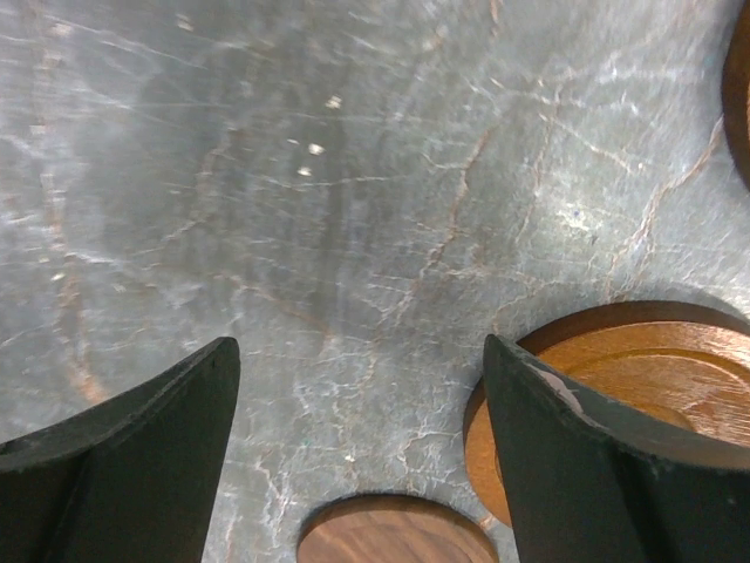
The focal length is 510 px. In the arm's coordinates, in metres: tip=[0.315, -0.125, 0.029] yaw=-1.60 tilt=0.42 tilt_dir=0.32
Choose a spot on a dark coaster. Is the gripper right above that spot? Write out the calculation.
Dark coaster: pixel (394, 534)
Going straight down, the gripper lands at: (367, 314)
Gap right in the image ~ 0.012 m
Gap up in the image ~ -0.106 m
Image right, in the arm's axes = (cos(yaw), sin(yaw)) = (cos(-1.60), sin(-1.60)) = (-0.029, -1.000)
Image up, in the arm's axes = (-sin(yaw), cos(yaw)) = (1.000, -0.029)
Move = gap right * image right + gap up * image up = 0.012 * (-0.029, -1.000) + (-0.106) * (1.000, -0.029) = (-0.106, -0.009) m
Target = tip + move = (0.315, -0.125) + (-0.106, -0.009) = (0.209, -0.134) m
Distance to move = sqrt((-0.106)**2 + (-0.009)**2) = 0.106 m
Lined up (within 0.02 m)? 0.106 >= 0.02, so no
